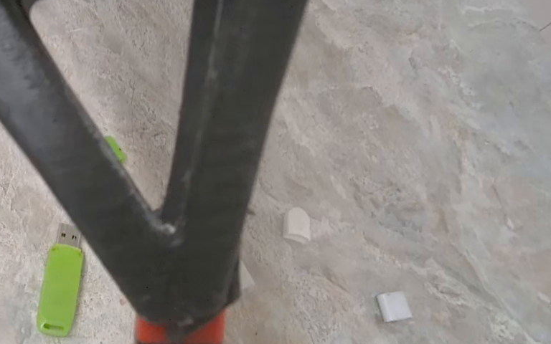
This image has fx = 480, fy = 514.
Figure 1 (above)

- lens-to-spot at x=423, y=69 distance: 47.8cm
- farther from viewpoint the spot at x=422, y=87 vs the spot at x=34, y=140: the spot at x=422, y=87
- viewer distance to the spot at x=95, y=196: 7.3cm
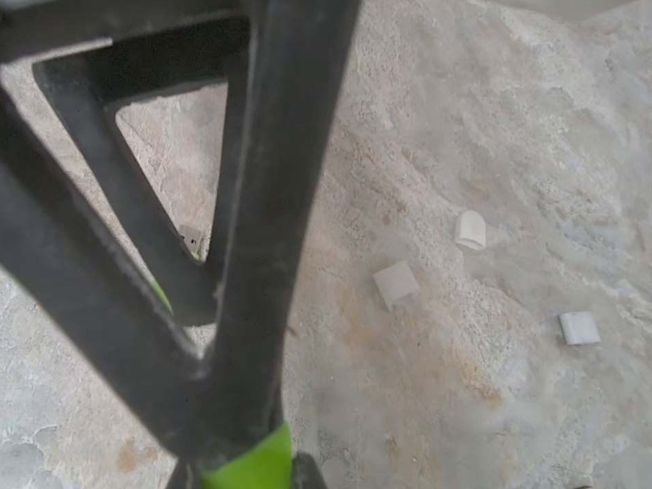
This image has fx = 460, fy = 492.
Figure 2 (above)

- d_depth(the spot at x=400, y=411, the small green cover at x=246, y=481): 16.1cm
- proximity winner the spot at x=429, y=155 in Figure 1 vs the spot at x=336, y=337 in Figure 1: the spot at x=336, y=337 in Figure 1
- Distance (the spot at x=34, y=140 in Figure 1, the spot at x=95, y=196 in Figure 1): 1.3cm
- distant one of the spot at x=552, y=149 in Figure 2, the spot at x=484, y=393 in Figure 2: the spot at x=552, y=149 in Figure 2
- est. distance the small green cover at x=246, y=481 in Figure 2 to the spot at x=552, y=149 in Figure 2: 32.1cm
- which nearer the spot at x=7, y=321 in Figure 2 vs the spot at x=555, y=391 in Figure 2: the spot at x=7, y=321 in Figure 2
